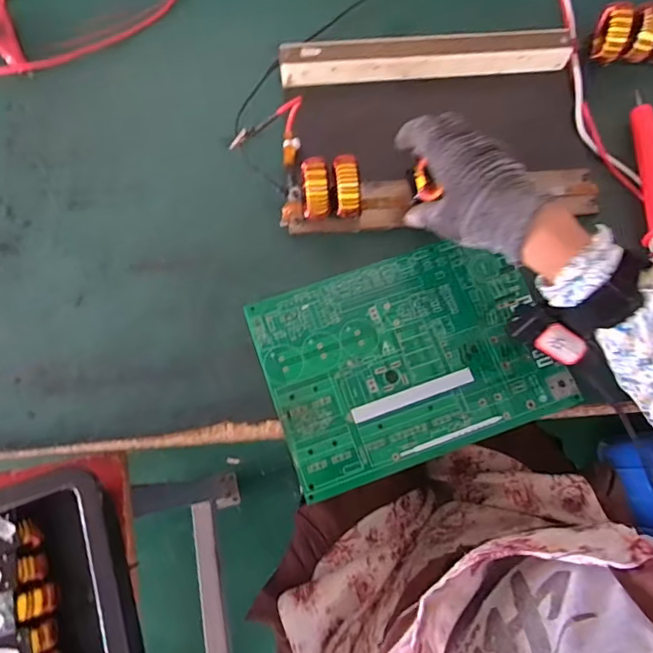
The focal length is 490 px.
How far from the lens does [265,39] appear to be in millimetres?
543

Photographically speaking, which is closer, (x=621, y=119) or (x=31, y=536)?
(x=31, y=536)

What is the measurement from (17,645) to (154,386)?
20.8 centimetres

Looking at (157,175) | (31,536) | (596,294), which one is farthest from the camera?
(157,175)

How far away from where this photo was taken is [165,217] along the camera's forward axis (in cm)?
47.4

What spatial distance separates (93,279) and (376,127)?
0.324 meters

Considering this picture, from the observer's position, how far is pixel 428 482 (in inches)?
22.62

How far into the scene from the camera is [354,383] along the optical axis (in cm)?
43.2

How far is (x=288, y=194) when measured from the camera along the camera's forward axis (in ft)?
1.548

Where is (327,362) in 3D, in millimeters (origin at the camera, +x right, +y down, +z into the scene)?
(1, 33, 437)

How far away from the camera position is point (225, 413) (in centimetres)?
42.5

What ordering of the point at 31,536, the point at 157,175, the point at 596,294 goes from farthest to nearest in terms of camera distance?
the point at 157,175 → the point at 31,536 → the point at 596,294

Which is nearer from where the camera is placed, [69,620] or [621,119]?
[69,620]

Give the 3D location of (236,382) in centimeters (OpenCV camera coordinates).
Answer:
(-8.0, 5.0, 43.4)

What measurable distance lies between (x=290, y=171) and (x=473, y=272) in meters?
0.201

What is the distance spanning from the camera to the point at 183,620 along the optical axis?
999 millimetres

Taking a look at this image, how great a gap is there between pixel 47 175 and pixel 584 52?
1.890 ft

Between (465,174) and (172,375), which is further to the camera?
(172,375)

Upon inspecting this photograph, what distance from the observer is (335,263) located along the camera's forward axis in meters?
0.469

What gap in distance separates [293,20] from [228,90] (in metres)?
0.134

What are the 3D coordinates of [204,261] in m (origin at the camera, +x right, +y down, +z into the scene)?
(-0.116, -0.061, 0.462)

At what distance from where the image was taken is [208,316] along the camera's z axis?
450mm

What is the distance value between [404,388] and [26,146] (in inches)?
17.64
